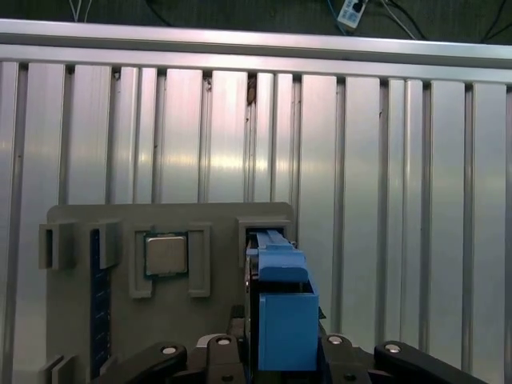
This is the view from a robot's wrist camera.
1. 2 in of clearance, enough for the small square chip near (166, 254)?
Yes
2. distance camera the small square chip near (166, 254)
I'd estimate 25.8 cm.
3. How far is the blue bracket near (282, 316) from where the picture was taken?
Roughly 11.2 cm.
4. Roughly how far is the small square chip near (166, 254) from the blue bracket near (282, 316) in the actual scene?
Close to 16.7 cm.
